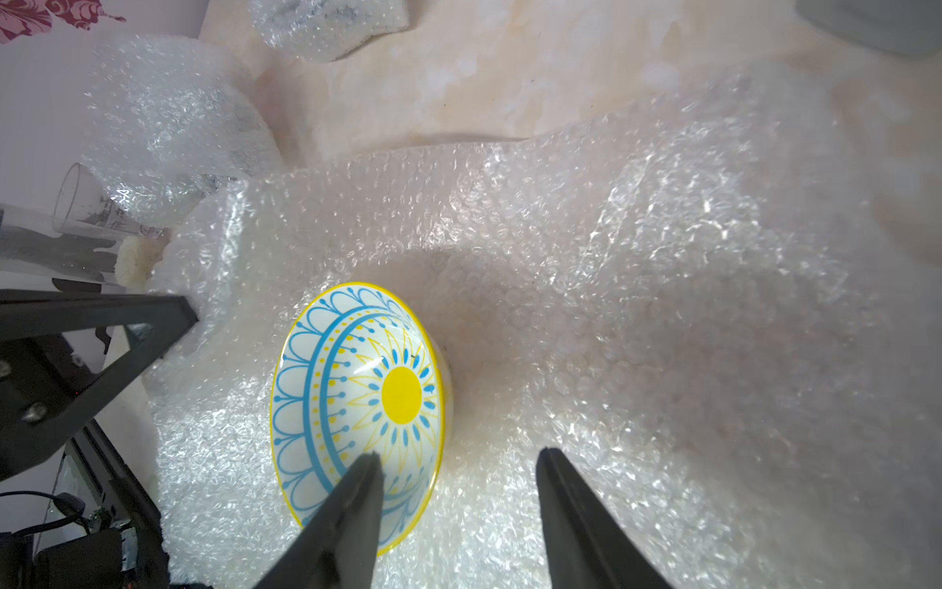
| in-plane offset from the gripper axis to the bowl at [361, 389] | left: 6.4 centimetres, down: 6.0 centimetres |
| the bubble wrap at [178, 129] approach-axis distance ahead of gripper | 25.2 centimetres |
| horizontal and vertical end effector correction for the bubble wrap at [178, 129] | left: 25.1 centimetres, up: 7.2 centimetres |
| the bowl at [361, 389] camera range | 20.9 centimetres |
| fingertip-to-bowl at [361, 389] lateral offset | left: 6.4 centimetres |
